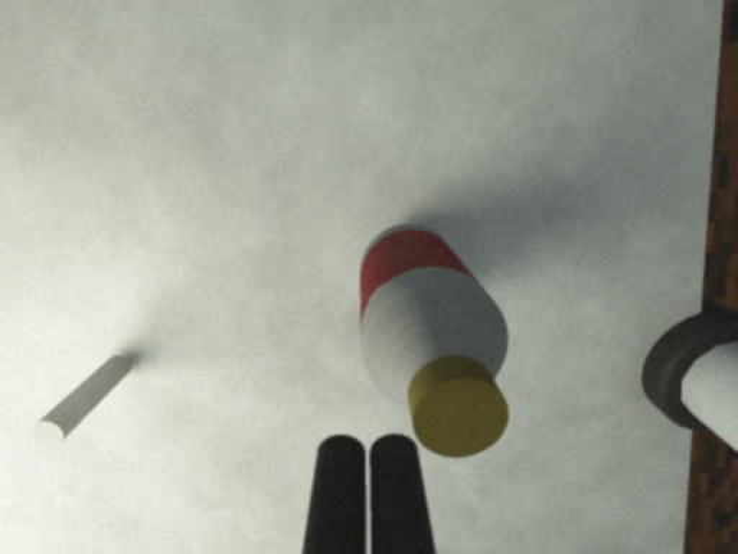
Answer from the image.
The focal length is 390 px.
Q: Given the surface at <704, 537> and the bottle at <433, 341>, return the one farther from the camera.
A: The surface at <704, 537>
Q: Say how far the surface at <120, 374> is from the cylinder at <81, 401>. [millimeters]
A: Approx. 35 mm
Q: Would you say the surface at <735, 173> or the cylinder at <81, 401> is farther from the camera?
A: The surface at <735, 173>
